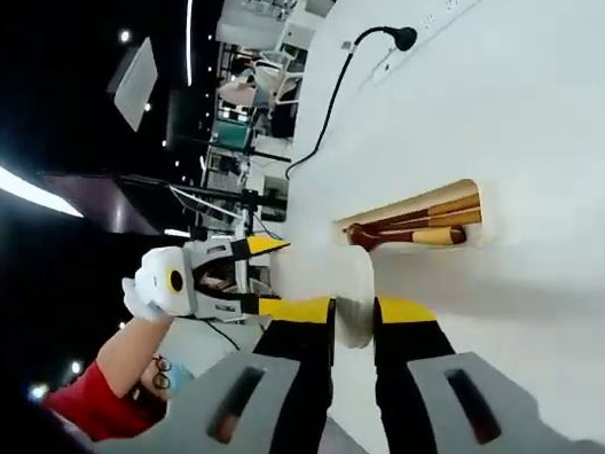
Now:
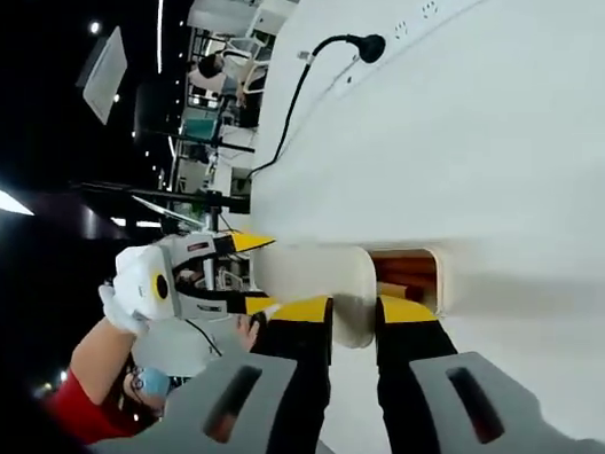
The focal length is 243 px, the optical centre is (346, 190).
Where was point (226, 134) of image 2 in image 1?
[258, 144]
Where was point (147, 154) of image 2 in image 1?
[177, 164]
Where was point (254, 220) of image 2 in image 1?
[290, 219]
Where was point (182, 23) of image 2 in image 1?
[211, 37]
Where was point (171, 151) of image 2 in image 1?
[200, 164]
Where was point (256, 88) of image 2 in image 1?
[287, 99]
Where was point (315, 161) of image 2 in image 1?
[354, 149]
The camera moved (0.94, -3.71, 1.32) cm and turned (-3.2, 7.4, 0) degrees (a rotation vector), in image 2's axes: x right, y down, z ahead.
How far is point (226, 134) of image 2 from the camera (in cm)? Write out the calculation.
In image 1: (258, 144)
Lens distortion: too large to triangulate
Estimated depth ≈ 201.9 cm
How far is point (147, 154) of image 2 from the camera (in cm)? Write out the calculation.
In image 1: (177, 164)
Lens distortion: too large to triangulate
Estimated depth ≈ 389.9 cm
